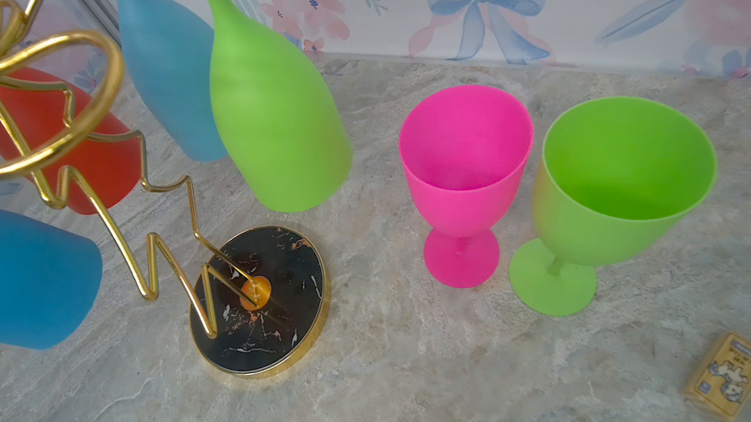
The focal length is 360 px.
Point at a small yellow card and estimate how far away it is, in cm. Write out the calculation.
Location: (724, 381)
Endpoints: (705, 409), (749, 343)
Size in the image = sqrt((749 - 705)^2 + (409 - 343)^2) = 79 px
Actual size: about 6.2 cm
Distance = focal length * actual size / size in the image = 360 * 6.2 / 79 = 28.3 cm
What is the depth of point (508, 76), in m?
0.464
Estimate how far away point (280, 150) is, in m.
0.221
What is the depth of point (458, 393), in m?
0.320
